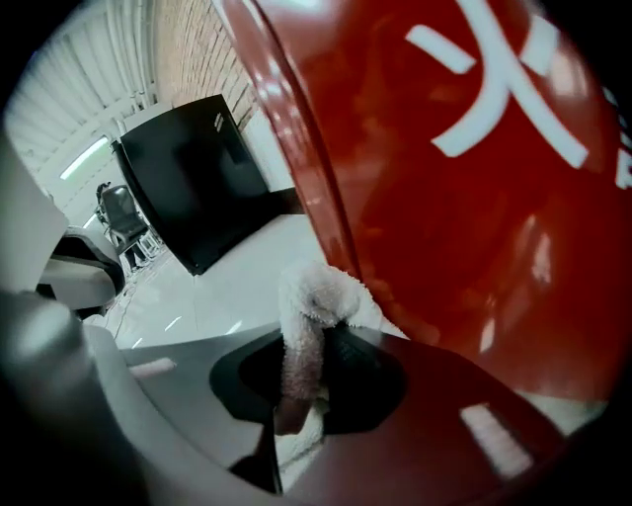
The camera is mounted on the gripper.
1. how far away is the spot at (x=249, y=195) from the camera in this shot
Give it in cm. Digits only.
47.3
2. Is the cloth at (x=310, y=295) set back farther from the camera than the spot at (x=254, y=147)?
no
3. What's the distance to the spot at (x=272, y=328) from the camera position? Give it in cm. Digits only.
8.0
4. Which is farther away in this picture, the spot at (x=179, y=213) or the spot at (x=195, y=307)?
spot at (x=179, y=213)
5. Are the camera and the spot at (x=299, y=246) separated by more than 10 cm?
yes
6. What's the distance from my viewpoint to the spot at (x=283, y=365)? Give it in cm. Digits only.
7.5
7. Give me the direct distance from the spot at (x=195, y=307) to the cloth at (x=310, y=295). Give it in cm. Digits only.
35.7
